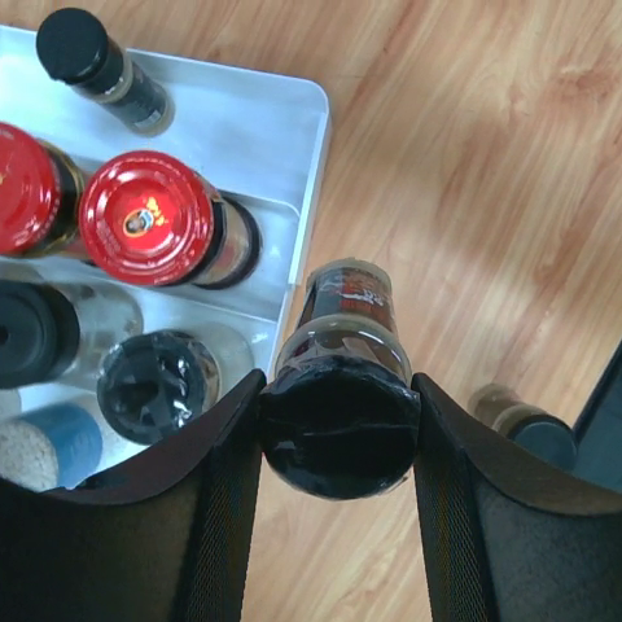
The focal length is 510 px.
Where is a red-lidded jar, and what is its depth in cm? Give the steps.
Pixel: (157, 226)
Edges: (167, 284), (172, 158)
Span in the image = √((172 − 167)² + (284 − 158)²) = 126 px
Real span ≈ 6.1 cm
Depth = focal length × real span / span in the image = 510 × 6.1 / 126 = 24.7 cm
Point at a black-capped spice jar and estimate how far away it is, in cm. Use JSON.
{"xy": [79, 55], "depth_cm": 27.6}
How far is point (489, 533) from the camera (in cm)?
6.7
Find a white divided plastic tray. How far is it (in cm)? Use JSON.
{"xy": [249, 128], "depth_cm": 37.7}
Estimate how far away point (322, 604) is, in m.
0.388
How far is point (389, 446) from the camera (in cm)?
12.1
